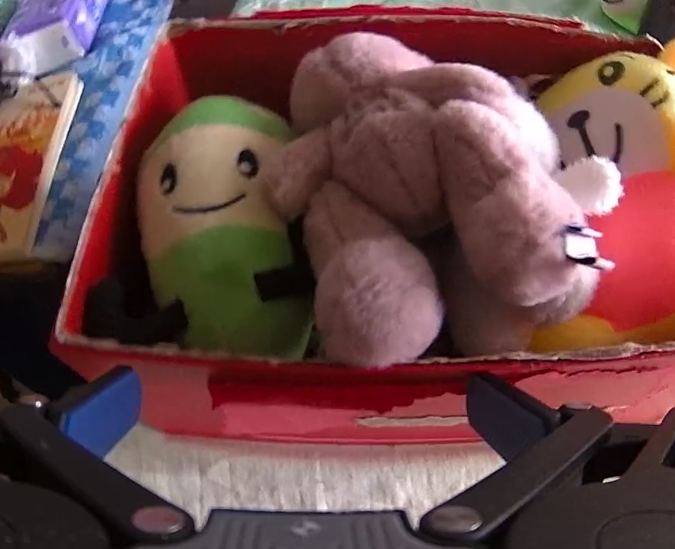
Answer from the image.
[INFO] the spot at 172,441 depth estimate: 257 millimeters
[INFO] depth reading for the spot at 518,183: 139 millimeters
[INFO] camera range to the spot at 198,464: 251 millimeters
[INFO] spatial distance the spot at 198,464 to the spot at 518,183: 212 millimeters
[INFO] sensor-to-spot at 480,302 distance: 170 millimeters
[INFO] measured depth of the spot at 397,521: 62 millimeters
